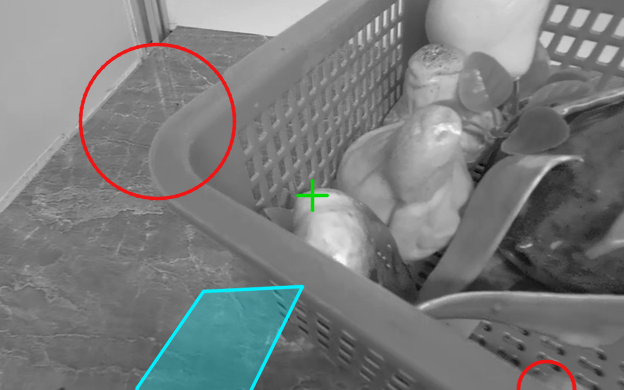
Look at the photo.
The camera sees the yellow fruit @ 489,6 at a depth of 188 mm.
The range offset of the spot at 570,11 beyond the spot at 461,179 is 46 mm.
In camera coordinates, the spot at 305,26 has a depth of 192 mm.
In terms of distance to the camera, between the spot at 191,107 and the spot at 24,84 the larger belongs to the spot at 24,84.
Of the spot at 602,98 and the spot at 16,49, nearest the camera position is the spot at 602,98.
